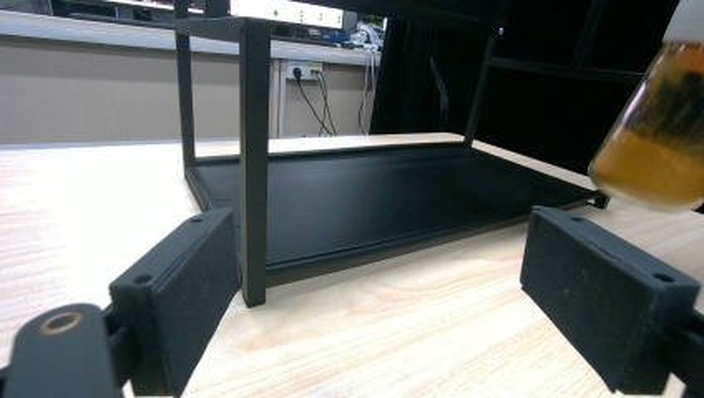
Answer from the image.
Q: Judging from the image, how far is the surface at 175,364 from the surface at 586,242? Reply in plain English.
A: The distance is about 8.8 cm.
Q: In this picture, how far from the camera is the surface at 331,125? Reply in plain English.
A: It's about 183.6 cm away.
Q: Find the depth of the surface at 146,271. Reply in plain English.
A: Depth: 6.3 cm.
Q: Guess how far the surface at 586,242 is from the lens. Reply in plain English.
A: 7.9 cm, roughly.
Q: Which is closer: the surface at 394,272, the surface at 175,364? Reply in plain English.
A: Looks like the surface at 175,364.
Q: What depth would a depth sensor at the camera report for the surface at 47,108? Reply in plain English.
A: Roughly 115.3 cm from the viewpoint.
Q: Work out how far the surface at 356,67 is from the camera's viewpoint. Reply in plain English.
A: Close to 178.9 cm.
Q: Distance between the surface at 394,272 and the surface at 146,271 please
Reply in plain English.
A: Best guess: 23.7 cm.
